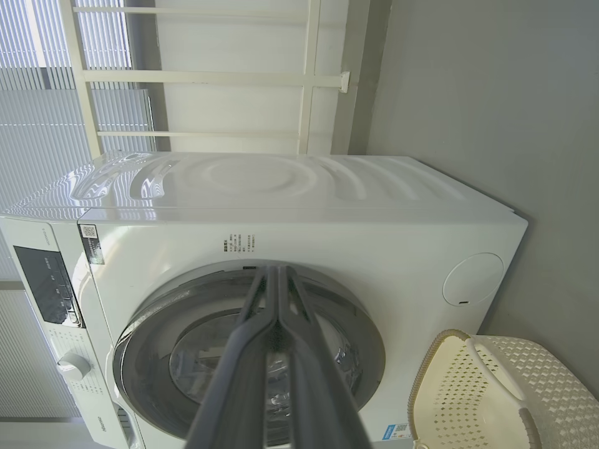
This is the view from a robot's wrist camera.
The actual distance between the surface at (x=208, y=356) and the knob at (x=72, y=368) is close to 0.242 m.
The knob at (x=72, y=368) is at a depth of 0.496 m.
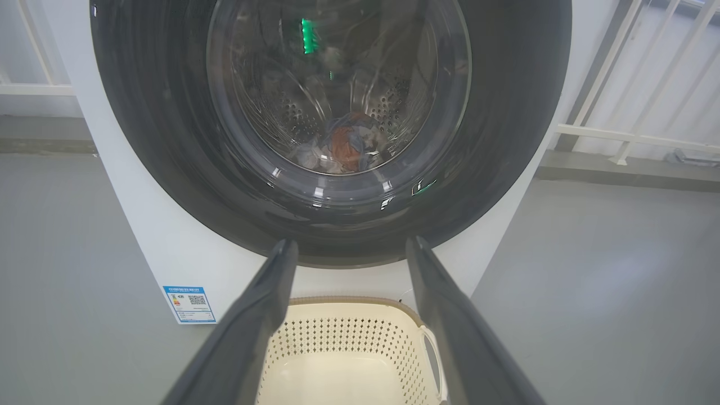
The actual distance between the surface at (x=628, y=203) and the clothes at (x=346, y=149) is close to 1.393 m.
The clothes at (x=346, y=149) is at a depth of 0.467 m.
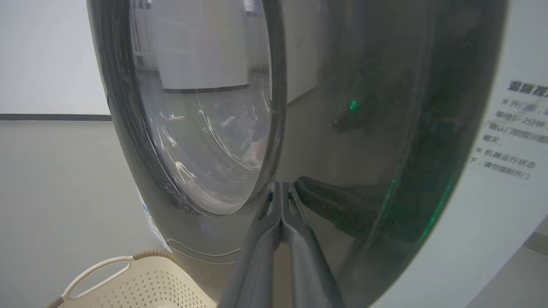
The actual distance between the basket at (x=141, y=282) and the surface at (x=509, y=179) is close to 0.516 m.
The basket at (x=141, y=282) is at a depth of 0.385 m.
